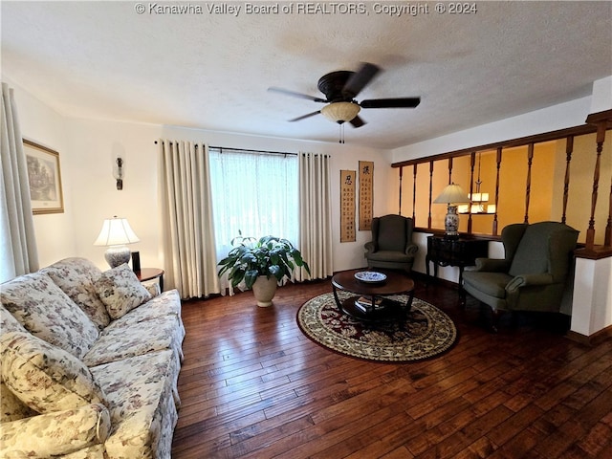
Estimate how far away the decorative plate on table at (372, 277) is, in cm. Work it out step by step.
Endpoints: (354, 276), (386, 278)
Actual span: about 36.7 cm
Span in pixels = sqrt((386 - 354)^2 + (278 - 276)^2) = 32 px
Focal length: about 260 px
Distance from the camera = focal length * actual span / span in pixels = 260 * 36.7 / 32 = 298.2 cm
